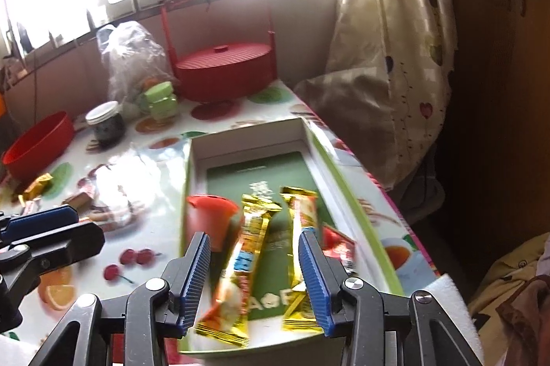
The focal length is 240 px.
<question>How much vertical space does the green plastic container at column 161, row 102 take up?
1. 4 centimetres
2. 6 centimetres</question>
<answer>2</answer>
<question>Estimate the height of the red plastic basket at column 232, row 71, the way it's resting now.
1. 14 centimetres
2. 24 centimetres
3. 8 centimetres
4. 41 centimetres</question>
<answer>3</answer>
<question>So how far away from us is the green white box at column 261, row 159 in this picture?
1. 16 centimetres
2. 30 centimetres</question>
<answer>2</answer>
